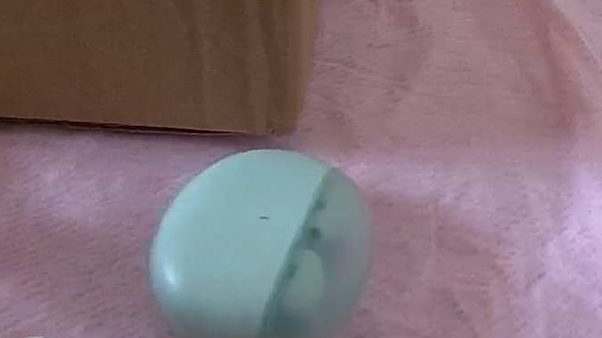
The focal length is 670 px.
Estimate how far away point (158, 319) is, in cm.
15.9
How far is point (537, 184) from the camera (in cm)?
18.9
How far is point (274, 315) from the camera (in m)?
0.142
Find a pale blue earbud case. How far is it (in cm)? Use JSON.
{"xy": [262, 246], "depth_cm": 14.8}
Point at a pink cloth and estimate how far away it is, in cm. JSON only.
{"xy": [497, 117], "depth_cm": 20.8}
